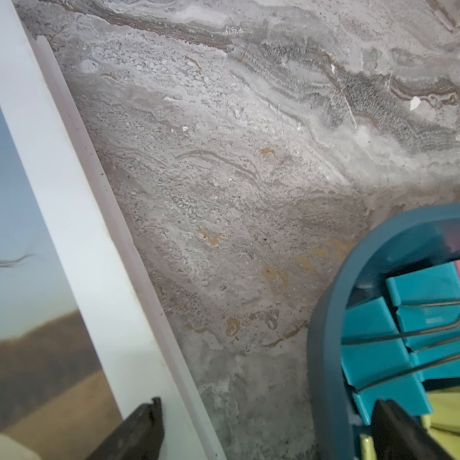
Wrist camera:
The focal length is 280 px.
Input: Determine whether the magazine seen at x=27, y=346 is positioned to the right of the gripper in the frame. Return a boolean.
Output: False
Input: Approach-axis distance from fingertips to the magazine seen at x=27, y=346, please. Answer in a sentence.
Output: The forward distance from the fingertips along the gripper's axis to the magazine seen at x=27, y=346 is 0.6 cm.
